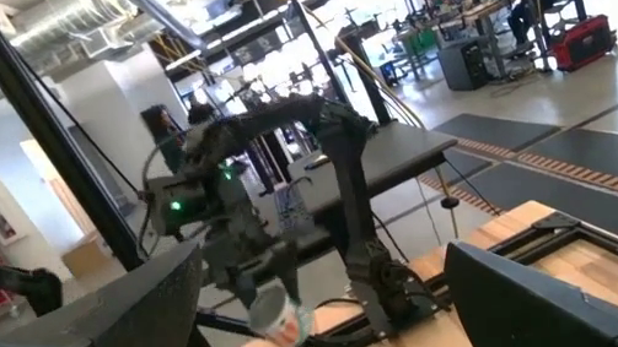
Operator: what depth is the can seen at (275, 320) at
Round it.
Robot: Roughly 0.49 m from the viewpoint.
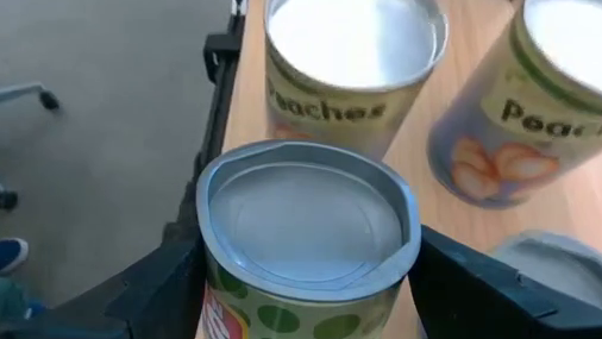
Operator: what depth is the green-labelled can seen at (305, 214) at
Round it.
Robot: Roughly 0.11 m from the viewpoint.
